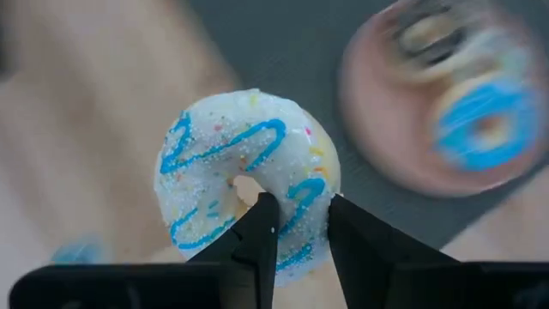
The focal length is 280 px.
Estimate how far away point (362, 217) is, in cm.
8.3
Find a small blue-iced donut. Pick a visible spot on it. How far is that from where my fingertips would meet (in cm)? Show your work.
Where the fingertips would meet: pixel (302, 203), depth ≈ 10.9 cm
Small blue-iced donut: pixel (486, 121), depth ≈ 23.4 cm
Ahead = object depth − fingertip depth = 23.4 − 10.9 = 12.5 cm
Right of the fingertips ≈ 16.8 cm
Down from the fingertips ≈ -4.8 cm
Straight-line distance = √(ahead² + right² + down²) = √(12.5² + 16.8² + (-4.8)²) = 21.5 cm
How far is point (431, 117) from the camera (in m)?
0.25
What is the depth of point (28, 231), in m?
0.25
